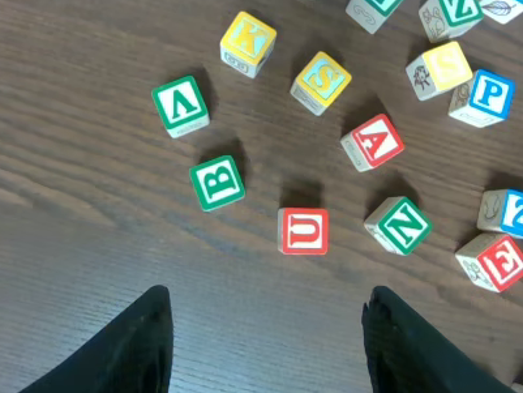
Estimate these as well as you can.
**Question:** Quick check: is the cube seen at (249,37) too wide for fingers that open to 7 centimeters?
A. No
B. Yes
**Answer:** A.

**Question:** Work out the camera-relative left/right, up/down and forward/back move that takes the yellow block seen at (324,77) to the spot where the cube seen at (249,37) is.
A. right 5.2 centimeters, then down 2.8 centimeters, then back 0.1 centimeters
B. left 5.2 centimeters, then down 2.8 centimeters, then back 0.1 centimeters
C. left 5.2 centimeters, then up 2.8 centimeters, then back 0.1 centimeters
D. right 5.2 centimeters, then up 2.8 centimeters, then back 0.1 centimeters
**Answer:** C.

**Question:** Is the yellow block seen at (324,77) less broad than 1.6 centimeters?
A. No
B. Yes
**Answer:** A.

